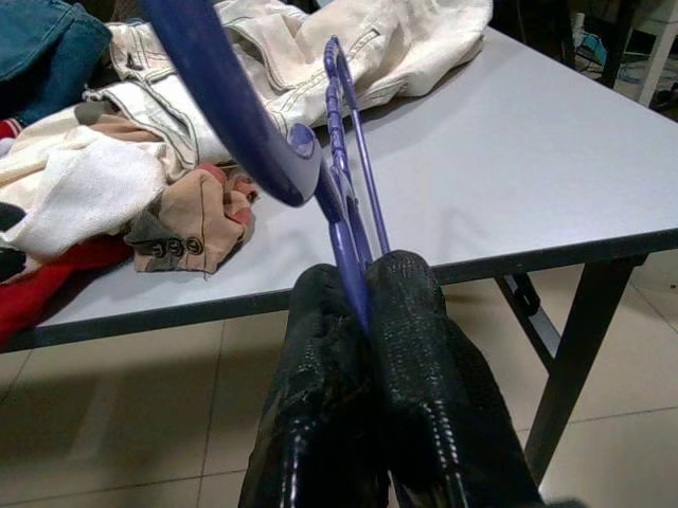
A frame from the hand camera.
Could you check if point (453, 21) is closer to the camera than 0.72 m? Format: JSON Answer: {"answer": true}
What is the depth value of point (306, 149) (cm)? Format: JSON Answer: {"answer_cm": 7}
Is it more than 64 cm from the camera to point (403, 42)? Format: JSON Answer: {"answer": false}
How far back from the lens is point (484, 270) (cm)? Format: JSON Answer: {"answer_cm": 25}
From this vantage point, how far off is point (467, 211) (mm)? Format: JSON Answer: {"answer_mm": 280}
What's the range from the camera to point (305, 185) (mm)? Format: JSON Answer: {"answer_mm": 66}
